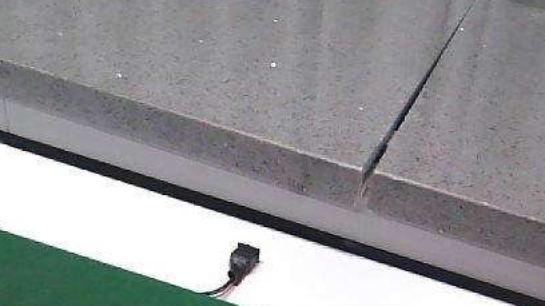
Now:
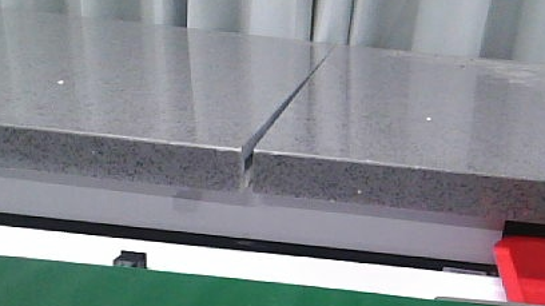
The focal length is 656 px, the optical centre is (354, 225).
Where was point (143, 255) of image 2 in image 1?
[257, 252]
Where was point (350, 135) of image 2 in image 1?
[472, 159]
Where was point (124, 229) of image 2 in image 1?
[243, 209]
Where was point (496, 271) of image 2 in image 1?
out of view
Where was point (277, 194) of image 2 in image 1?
[388, 214]
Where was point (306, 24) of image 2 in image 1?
out of view
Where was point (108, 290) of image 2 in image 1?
out of view
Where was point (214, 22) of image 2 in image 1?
out of view
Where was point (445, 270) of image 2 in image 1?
out of view
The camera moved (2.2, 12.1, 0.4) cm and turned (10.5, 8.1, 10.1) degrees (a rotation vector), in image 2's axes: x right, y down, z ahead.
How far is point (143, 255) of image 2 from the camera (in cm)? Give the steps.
Match in image 1: (257, 252)
Lens distortion: small
Corrected for the turn = (257, 252) rotated by (-10.5, -8.1, -10.1) degrees = (173, 403)
Parallax in y = 403 - 255 = 148 px
Pixels from centre = 403 - 225 = 178 px
Depth = (focal length × move down - pixels from centre × move ahead) / parallax = (656 × 12.1 - 178 × 0.4) / 148 = (7937.6 - 71.2) / 148 = 7866.4 / 148 = 53.2 cm
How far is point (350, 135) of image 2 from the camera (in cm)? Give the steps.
Match in image 1: (472, 159)
Lens distortion: small
Corrected for the turn = (472, 159) rotated by (-10.5, -8.1, -10.1) degrees = (375, 268)
Parallax in y = 268 - 135 = 133 px
Pixels from centre = 268 - 225 = 43 px
Depth = (focal length × move down - pixels from centre × move ahead) / parallax = (656 × 12.1 - 43 × 0.4) / 133 = (7937.6 - 17.2) / 133 = 7920.4 / 133 = 59.6 cm
